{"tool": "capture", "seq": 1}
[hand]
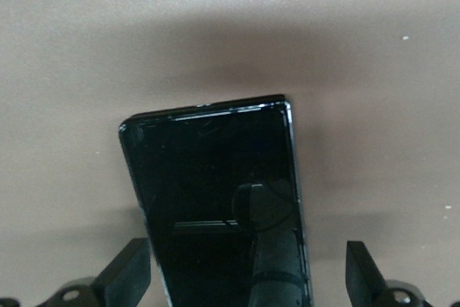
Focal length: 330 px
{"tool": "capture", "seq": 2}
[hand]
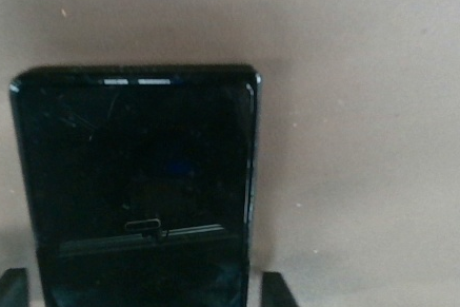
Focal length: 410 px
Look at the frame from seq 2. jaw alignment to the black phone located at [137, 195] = Left by 0.1cm and up by 4.6cm
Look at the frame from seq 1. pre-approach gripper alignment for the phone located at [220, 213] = Left by 1.3cm and up by 2.3cm
